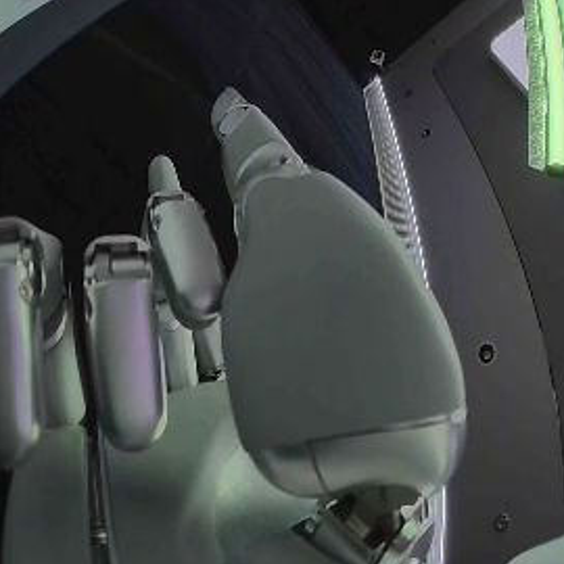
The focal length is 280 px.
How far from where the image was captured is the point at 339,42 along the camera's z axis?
2.374m

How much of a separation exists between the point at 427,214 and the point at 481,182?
0.374 metres

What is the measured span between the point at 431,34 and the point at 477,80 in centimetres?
89.5

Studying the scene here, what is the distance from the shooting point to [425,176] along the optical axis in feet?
5.717

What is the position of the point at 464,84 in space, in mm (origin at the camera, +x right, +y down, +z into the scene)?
(1425, -1092, 1666)

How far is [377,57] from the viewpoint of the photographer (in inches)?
95.95

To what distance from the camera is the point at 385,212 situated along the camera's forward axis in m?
1.861

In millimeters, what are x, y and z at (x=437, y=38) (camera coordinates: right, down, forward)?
(1541, -1712, 2015)

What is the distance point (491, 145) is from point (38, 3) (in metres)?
2.053

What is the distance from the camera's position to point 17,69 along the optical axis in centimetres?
19.7

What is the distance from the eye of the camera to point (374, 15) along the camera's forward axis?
214.0 cm

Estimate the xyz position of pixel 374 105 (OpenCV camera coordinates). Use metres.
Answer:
(0.938, -1.316, 2.422)

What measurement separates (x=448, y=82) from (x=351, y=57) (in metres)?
1.092

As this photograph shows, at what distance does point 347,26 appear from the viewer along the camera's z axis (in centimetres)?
224.6

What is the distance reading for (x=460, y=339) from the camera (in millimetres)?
1265

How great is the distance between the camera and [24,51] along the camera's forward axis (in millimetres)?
189
